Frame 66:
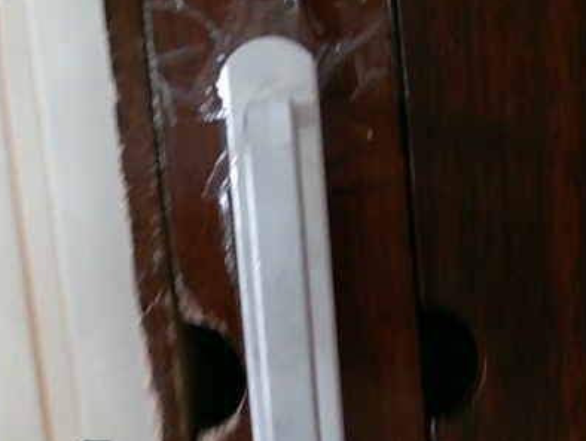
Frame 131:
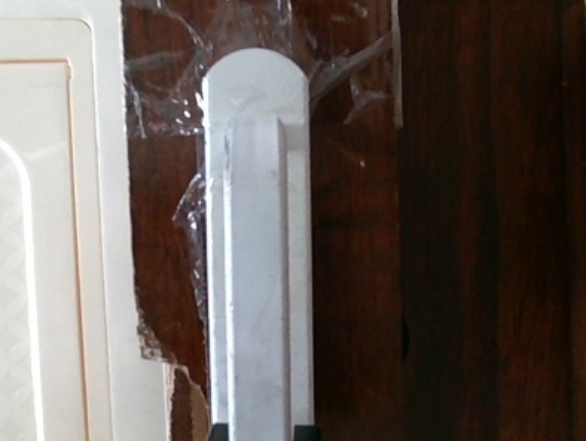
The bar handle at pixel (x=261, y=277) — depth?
14.0 cm
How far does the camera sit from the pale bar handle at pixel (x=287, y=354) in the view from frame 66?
17.9 cm
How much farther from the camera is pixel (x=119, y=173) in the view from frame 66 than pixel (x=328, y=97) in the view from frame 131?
3.5 cm
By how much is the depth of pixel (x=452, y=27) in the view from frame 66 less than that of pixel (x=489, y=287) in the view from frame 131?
9.8 cm
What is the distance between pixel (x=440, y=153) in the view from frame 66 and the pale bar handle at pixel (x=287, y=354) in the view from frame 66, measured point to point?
8.4 cm
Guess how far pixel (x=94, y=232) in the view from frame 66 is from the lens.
20.8 cm
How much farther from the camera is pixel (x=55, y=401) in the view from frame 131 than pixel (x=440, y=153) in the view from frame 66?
8.7 cm
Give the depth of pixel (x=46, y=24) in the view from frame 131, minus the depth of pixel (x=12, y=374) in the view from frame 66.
7.4 cm
